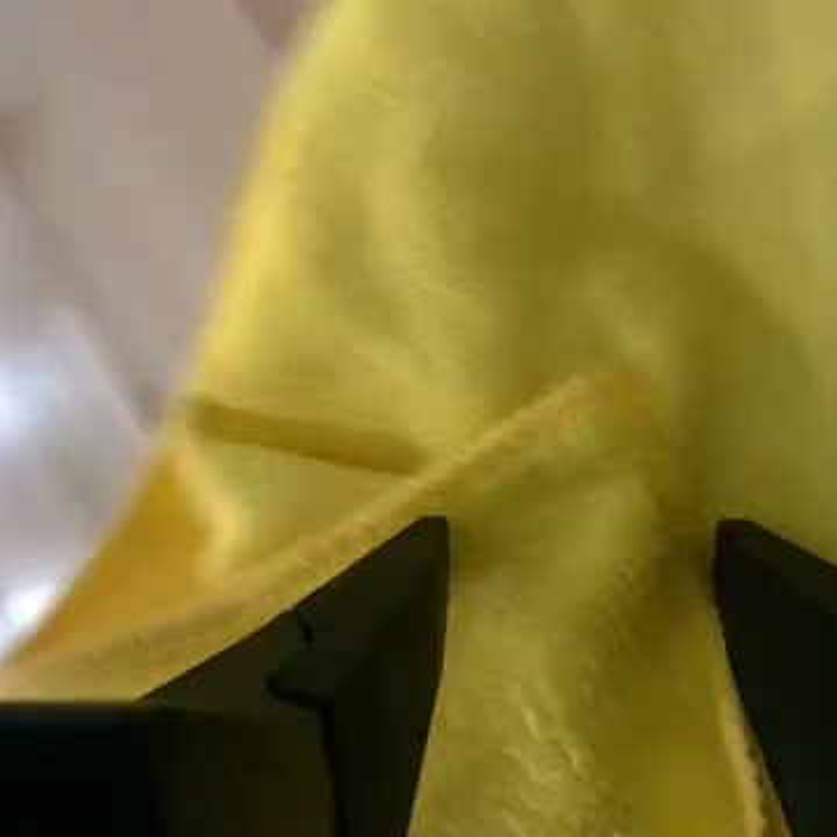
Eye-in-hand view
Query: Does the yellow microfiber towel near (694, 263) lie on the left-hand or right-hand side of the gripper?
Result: right
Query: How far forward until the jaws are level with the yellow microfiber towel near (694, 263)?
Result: 0.030 m
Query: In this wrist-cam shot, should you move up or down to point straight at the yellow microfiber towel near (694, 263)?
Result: up
